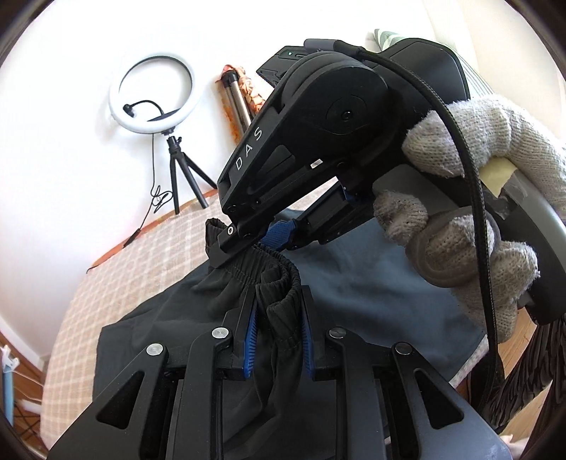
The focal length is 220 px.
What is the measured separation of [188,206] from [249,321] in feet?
1.70

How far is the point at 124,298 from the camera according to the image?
12.49 inches

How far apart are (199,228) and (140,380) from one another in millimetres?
407

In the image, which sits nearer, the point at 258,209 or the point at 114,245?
the point at 258,209

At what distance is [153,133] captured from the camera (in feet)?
1.42

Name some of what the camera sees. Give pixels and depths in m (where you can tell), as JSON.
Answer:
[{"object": "black pants", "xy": [198, 310]}, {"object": "ring light", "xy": [152, 93]}, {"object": "checked cover", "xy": [142, 255], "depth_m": 0.428}]

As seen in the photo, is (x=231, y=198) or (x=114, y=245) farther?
(x=114, y=245)

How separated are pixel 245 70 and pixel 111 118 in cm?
41.6

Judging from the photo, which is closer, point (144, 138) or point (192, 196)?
point (144, 138)

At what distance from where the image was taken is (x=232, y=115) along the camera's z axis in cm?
51.8

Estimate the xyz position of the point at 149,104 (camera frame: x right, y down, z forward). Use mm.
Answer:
(-356, -354, 436)

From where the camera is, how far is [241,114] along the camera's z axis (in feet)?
1.64

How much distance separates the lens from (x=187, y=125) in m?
0.52

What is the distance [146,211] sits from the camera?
0.59 metres

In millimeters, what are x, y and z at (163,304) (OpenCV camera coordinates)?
(-154, 95, 249)

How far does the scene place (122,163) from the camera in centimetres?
49.4

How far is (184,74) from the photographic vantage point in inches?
17.07

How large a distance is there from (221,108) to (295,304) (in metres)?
0.60
